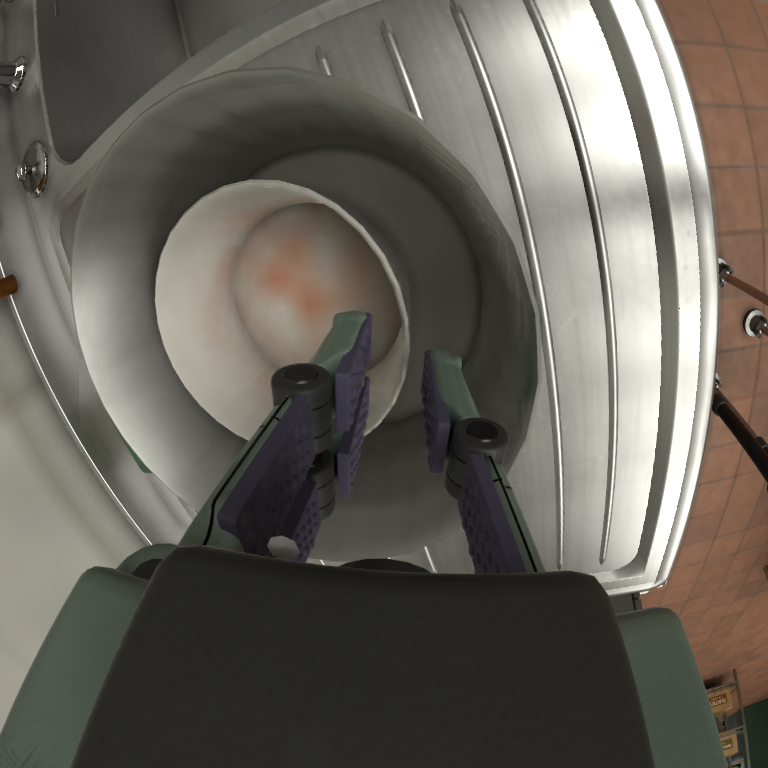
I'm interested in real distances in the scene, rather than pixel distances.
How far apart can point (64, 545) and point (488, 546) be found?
0.490 m

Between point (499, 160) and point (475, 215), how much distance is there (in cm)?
10.8

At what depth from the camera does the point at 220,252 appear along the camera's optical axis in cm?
20.4

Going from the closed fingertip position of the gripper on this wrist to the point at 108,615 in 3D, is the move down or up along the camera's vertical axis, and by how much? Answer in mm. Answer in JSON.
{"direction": "down", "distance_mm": 25}

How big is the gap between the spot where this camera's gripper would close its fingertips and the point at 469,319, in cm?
9.6

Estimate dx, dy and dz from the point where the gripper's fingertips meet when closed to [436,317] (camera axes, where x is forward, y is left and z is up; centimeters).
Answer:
(8.1, -2.6, 4.0)

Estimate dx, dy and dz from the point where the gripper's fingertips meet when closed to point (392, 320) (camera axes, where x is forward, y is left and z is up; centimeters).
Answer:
(8.4, -0.1, 3.9)

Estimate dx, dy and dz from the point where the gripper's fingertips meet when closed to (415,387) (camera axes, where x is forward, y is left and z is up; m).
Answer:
(0.105, -0.016, 0.001)

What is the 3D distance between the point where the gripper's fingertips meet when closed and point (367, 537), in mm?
94

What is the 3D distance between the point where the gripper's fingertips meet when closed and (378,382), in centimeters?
7.8

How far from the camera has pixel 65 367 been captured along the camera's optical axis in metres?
0.342

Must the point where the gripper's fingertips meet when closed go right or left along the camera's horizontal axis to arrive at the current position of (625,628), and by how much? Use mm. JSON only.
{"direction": "right", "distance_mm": 26}

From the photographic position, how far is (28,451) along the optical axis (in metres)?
0.302

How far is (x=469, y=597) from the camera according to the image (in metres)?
0.020

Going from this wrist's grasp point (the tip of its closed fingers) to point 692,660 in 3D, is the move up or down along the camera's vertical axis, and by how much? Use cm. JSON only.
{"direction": "down", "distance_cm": 3.1}

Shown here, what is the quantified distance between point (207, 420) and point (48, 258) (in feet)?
1.082

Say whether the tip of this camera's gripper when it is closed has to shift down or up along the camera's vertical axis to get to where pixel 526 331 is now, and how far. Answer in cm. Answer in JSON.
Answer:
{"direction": "up", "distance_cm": 1.9}

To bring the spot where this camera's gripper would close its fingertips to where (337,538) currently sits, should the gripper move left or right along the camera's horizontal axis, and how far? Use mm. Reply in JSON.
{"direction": "left", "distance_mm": 29}

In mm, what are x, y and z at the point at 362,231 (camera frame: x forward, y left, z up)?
(139, 8, 58)

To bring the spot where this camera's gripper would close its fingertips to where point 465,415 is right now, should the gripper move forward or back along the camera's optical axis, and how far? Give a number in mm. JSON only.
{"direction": "back", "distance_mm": 27}
